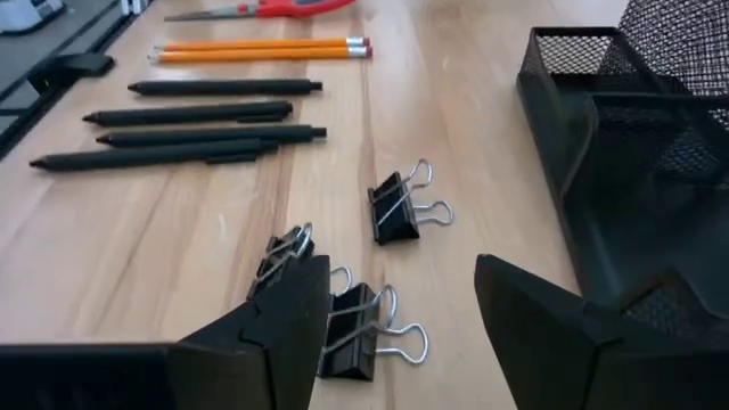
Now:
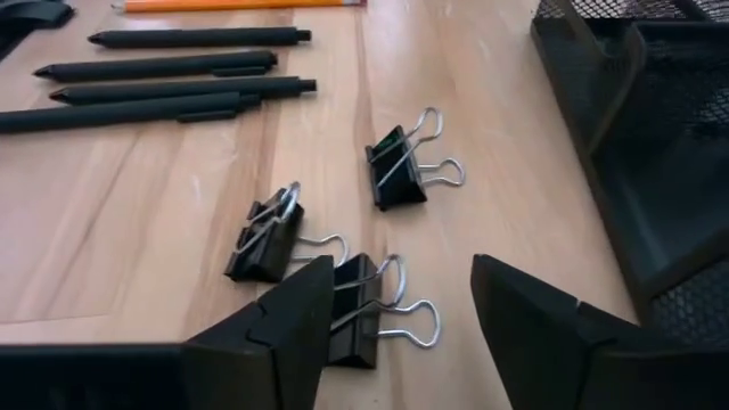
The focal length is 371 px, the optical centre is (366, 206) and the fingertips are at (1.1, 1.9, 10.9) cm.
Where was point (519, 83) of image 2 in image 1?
[505, 132]
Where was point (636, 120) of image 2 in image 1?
[600, 169]
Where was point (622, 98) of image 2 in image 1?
[584, 153]
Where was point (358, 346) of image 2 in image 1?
[357, 361]
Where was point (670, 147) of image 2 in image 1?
[634, 191]
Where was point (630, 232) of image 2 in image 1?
[593, 266]
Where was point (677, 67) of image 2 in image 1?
[631, 127]
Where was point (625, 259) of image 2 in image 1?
[587, 288]
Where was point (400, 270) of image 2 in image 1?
[394, 298]
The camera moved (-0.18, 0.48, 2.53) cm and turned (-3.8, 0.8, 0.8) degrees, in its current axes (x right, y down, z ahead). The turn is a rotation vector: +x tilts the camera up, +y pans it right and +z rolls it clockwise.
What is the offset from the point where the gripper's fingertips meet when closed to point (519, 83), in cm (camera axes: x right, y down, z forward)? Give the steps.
In image 1: (505, 132)
Lens distortion: small
Corrected for the turn = (505, 132) rotated by (3.8, -0.8, -0.8) degrees = (500, 105)
Shift in y = 105 - 83 = 22 px
Pixels from centre = 105 - 206 = -101 px
Depth = (focal length × move down - pixels from centre × move ahead) / shift = (371 × 0.48 - (-101) × 2.53) / 22 = (178.08 - (-255.53)) / 22 = 433.61 / 22 = 19.7 cm
Right of the camera = (x - centre x) × depth / focal length = (519 - 366) × 19.7 / 371 = 8.1 cm
Down from the camera = (y - centre y) × depth / focal length = (83 - 206) × 19.7 / 371 = -6.5 cm
From the fingertips = (right, down, depth) - fingertips = (8.1, -6.5, 19.7) - (1.1, 1.9, 10.9) = (7.0, -8.4, 8.8) cm
Is that point where the fingertips would close? no
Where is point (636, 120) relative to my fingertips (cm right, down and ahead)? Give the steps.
In image 1: (600, 169)
Lens distortion: small
Corrected for the turn = (600, 169) rotated by (3.8, -0.8, -0.8) degrees = (594, 141)
Shift in x = 594 - 636 = -42 px
Pixels from centre = 594 - 366 = 228 px
Depth = (focal length × move right - pixels from centre × move ahead) / shift = (371 × (-0.18) - 228 × 2.53) / (-42) = (-66.78 - 576.84) / (-42) = -643.62 / (-42) = 15.3 cm
Right of the camera ≈ 11.3 cm
Down from the camera ≈ -3.6 cm
From the fingertips = (right, down, depth) - fingertips = (11.3, -3.6, 15.3) - (1.1, 1.9, 10.9) = (10.2, -5.5, 4.4) cm
Is that point where the fingertips would close? no
